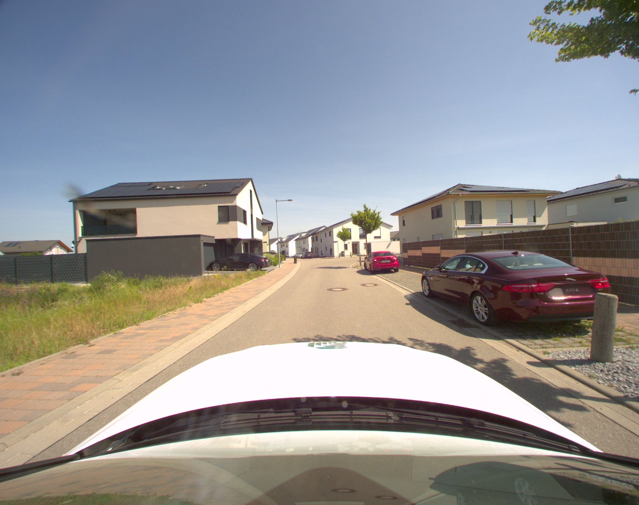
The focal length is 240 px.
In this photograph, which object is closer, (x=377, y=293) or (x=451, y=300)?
(x=451, y=300)

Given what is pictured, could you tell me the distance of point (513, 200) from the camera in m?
21.9

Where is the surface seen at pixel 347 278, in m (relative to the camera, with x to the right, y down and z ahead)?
(1.32, 1.51, 13.18)

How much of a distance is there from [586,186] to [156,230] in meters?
47.4

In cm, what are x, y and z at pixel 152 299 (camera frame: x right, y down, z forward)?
(-547, 152, 761)

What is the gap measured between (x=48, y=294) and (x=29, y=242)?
8305 centimetres

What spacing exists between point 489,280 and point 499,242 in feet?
20.0

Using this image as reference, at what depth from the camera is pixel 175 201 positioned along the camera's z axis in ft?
66.3

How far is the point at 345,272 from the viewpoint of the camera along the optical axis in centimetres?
1677

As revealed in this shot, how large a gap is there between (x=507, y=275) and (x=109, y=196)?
2731cm

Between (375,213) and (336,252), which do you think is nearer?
(375,213)

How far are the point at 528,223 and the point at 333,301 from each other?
951 inches

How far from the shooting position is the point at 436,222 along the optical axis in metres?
23.2

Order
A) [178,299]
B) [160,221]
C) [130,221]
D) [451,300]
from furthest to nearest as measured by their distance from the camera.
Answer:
[130,221]
[160,221]
[178,299]
[451,300]

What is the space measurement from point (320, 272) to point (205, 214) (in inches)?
442

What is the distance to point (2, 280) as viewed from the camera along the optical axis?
17504 mm

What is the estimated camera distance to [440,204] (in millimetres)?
22602

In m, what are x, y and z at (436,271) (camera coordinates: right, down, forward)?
(3.23, 0.57, 6.89)

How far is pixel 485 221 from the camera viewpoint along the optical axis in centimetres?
2143

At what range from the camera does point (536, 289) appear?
4109 mm

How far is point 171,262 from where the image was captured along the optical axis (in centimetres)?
1780

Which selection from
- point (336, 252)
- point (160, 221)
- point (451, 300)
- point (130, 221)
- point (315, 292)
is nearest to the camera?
point (451, 300)

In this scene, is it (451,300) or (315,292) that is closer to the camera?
(451,300)
